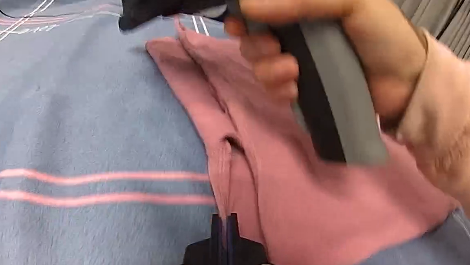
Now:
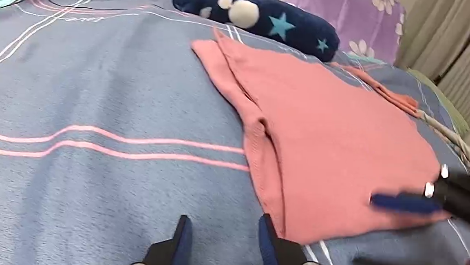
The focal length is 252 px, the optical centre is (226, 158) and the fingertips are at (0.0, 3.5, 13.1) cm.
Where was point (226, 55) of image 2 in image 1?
[190, 54]
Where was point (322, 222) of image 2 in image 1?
[311, 255]
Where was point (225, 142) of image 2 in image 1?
[183, 170]
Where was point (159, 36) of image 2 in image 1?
[111, 40]
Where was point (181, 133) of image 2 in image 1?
[127, 165]
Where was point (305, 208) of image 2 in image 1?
[289, 242]
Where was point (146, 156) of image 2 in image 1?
[85, 201]
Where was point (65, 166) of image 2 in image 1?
out of view
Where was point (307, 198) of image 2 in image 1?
[292, 227]
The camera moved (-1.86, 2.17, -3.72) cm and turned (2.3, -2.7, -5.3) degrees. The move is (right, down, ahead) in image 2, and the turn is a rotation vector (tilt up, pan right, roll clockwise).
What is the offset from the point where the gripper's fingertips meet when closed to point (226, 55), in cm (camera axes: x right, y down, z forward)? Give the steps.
Match in image 1: (190, 54)
Lens distortion: too large to triangulate
Depth by eye ~ 26.9 cm
Right of the camera ~ 0.0 cm
Down from the camera ~ -11.7 cm
Offset = (right, down, depth) - fingertips = (0.0, -11.7, 26.9) - (0.0, 3.5, 13.1) = (0.0, -15.2, 13.8) cm
Would the fingertips close on that exact spot? no
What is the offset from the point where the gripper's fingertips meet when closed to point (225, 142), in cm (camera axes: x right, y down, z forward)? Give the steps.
Match in image 1: (183, 170)
Lens distortion: small
With the camera's turn undone = (183, 170) rotated by (-2.3, 2.7, 5.3) degrees = (194, 177)
Disparity in y = 177 - 142 = 35 px
Pixels from centre = 177 - 158 = 19 px
Depth = (focal length * move down - pixels from centre * move ahead) / disparity = (252 * 2.17 - 19 * (-3.72)) / 35 = (546.84 - (-70.68)) / 35 = 617.52 / 35 = 17.6 cm
Right of the camera = (x - centre x) * depth / focal length = (225 - 226) * 17.6 / 252 = -0.1 cm
Down from the camera = (y - centre y) * depth / focal length = (142 - 158) * 17.6 / 252 = -1.1 cm
Offset = (right, down, depth) - fingertips = (-0.1, -1.1, 17.6) - (0.0, 3.5, 13.1) = (-0.1, -4.6, 4.5) cm
Would the fingertips close on that exact spot? no
